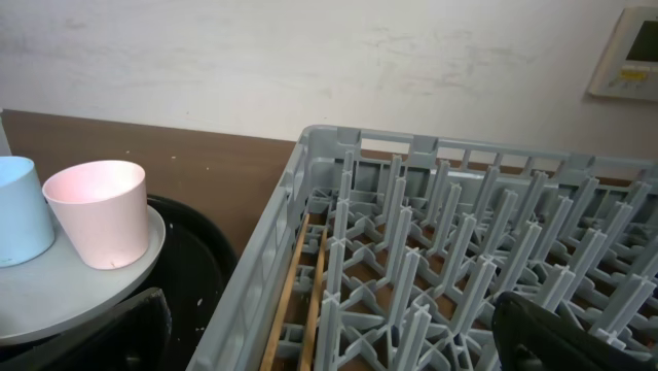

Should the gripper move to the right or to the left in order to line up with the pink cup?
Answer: left
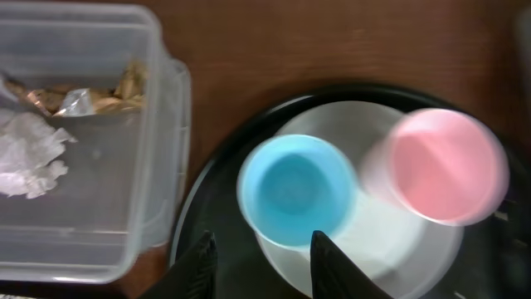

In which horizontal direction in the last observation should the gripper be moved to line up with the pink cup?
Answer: right
